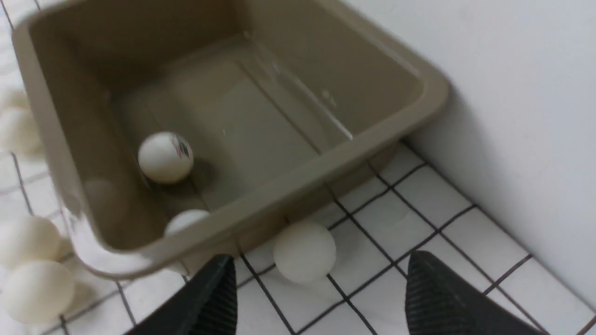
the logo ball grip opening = 4.1 cm
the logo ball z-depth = 31.6 cm
